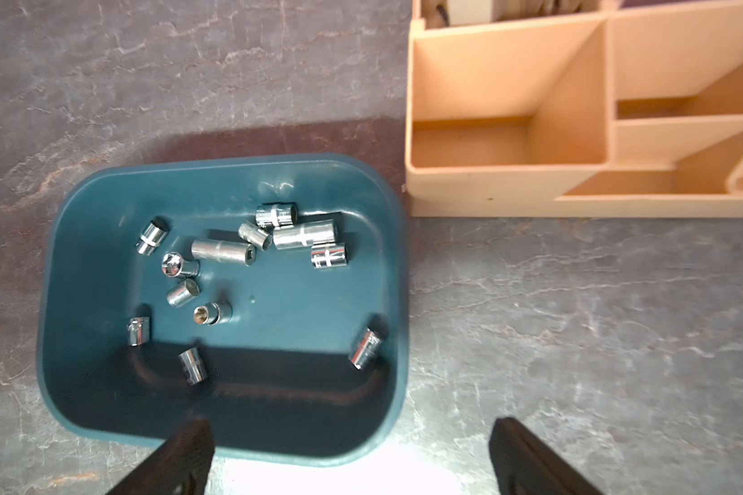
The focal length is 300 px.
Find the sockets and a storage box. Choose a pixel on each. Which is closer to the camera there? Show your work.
Sockets: at (223, 251), depth ≈ 23.9 cm
Storage box: at (54, 300), depth ≈ 21.0 cm
Comparison: 21.0 < 23.9
Closer to the camera: storage box
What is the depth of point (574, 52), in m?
0.146
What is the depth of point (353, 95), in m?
0.250
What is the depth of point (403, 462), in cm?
21.7
